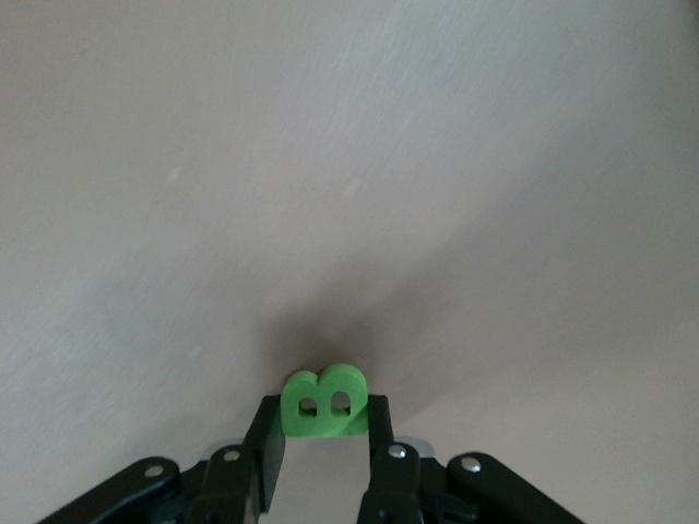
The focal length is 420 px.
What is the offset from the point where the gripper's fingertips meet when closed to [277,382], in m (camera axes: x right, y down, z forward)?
(-0.018, -0.013, 0.003)

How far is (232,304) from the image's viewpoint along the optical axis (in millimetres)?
162

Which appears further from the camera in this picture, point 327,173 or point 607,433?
point 607,433

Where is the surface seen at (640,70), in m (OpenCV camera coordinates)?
(0.109, -0.073, 0.159)

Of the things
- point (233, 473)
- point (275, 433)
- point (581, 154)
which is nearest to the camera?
point (233, 473)

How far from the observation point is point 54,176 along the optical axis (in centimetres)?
15.2

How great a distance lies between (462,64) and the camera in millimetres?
155

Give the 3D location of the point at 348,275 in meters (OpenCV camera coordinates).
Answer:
(-0.001, 0.005, 0.163)

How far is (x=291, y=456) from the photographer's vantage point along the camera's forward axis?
172mm

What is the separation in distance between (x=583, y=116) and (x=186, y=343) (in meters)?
0.176

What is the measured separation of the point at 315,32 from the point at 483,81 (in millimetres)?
64

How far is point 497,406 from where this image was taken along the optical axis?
0.570ft

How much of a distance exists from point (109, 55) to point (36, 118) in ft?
0.114

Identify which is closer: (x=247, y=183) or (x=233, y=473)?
(x=233, y=473)

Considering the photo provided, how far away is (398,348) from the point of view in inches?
6.61

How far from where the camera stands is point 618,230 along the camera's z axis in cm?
16.7

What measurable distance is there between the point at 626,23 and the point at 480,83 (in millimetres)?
59

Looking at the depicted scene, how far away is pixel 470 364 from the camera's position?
170 mm

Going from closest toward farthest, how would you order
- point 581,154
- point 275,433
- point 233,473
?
1. point 233,473
2. point 275,433
3. point 581,154

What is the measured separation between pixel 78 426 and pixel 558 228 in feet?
0.671

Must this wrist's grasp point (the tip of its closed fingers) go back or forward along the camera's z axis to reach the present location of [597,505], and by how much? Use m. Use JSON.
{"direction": "forward", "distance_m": 0.019}

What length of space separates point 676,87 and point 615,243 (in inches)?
2.47

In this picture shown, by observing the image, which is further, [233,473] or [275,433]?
[275,433]

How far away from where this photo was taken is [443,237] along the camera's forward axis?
16.3 cm

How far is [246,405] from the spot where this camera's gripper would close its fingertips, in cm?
3.2

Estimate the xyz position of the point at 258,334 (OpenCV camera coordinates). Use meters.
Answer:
(-0.036, 0.028, 0.164)

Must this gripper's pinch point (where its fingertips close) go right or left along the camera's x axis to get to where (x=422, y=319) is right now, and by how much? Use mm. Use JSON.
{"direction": "right", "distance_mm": 38}
